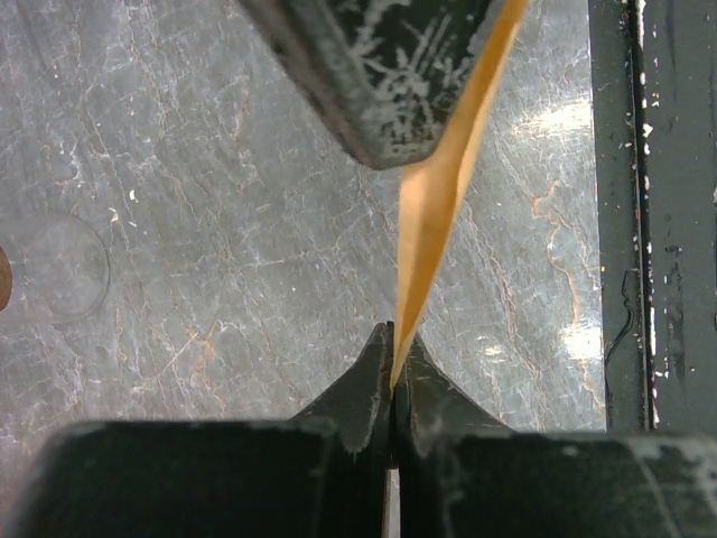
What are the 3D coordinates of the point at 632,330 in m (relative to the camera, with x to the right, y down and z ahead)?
(0.182, 0.041, 0.305)

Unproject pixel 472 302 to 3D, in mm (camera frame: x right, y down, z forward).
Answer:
(80, 23, 332)

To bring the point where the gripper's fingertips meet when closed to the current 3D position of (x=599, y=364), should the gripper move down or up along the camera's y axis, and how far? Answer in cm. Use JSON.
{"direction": "down", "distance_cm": 4.6}

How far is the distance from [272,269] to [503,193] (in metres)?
0.179

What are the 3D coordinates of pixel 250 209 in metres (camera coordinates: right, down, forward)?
(-0.081, -0.046, 0.375)

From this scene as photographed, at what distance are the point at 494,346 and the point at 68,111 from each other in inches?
15.24

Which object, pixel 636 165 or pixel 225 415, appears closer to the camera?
pixel 636 165

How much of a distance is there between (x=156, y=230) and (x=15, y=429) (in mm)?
242

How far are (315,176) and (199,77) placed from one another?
11.9 centimetres

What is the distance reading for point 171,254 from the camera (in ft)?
1.311

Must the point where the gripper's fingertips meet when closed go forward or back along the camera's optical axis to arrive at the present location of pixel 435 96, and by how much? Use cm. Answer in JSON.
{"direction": "back", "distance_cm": 9.2}

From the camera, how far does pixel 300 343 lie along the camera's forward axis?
0.374 meters

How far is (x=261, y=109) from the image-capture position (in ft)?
1.198

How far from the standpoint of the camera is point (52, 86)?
41.7 centimetres

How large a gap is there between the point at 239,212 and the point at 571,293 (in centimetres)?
24.9

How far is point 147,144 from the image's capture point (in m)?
0.397

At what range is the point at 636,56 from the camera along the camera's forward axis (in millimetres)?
288

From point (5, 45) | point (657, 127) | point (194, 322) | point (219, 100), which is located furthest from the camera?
point (5, 45)

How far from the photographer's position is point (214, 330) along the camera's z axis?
1.297ft

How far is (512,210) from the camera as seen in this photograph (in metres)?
0.319

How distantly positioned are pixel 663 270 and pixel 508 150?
0.127 metres

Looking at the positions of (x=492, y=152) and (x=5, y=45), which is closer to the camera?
(x=492, y=152)

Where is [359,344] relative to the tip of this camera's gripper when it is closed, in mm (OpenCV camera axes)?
(-11, 37, 211)

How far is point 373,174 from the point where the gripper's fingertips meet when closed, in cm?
21.4

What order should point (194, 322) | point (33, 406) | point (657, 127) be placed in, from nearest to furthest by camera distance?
point (657, 127), point (194, 322), point (33, 406)

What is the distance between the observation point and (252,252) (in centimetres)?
37.8

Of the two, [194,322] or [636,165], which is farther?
[194,322]
